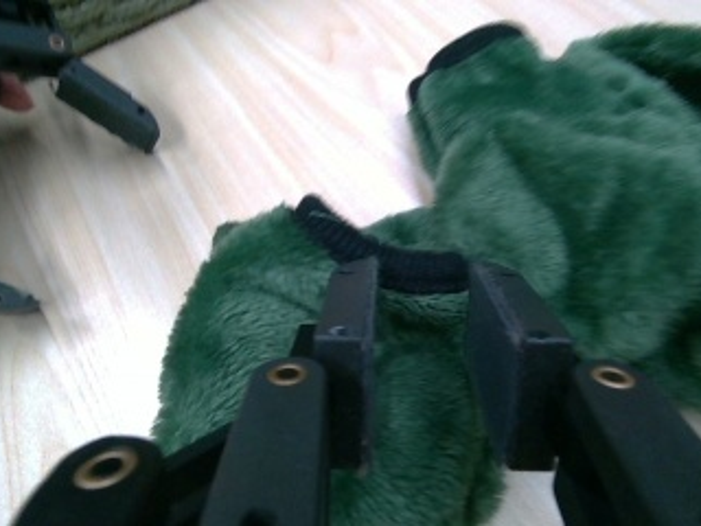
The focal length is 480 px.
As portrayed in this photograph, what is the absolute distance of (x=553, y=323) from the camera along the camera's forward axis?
0.240ft

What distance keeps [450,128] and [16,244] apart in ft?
0.610

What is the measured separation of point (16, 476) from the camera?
158 millimetres

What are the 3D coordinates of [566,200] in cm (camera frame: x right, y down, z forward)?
(5.8, -1.7, 12.5)

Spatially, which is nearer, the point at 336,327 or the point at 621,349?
the point at 336,327

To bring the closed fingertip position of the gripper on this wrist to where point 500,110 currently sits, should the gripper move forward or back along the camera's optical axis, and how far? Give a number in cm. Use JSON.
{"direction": "forward", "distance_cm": 3.7}

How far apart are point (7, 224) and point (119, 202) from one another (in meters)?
0.052

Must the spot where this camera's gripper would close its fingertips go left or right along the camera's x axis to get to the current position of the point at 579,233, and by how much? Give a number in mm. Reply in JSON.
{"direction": "right", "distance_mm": 45}

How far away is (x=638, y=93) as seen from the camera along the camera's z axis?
154mm

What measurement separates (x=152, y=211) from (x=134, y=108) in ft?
0.141

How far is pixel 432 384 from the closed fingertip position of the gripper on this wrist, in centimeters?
2.3

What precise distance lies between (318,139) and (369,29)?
7.4 cm

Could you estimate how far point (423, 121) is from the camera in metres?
0.174

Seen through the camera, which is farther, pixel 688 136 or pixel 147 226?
pixel 147 226

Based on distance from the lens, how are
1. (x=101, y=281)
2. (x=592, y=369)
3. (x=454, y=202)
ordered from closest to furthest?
(x=592, y=369) < (x=454, y=202) < (x=101, y=281)

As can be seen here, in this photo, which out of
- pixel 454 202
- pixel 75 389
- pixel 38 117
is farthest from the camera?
pixel 38 117

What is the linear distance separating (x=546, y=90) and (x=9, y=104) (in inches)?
8.49

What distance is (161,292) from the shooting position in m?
0.183

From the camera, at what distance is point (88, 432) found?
0.161m

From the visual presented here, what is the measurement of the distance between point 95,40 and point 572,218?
0.260 meters

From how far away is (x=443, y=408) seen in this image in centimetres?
9.8

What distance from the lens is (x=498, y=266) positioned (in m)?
0.097

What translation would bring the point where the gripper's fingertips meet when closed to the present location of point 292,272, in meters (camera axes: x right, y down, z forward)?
(-0.028, -0.004, 0.003)

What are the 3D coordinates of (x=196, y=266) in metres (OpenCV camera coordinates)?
(-0.059, 0.001, 0.185)

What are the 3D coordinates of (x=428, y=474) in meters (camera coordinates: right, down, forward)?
(0.018, 0.048, 0.107)

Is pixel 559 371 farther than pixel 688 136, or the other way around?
pixel 688 136

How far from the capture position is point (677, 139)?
0.139 metres
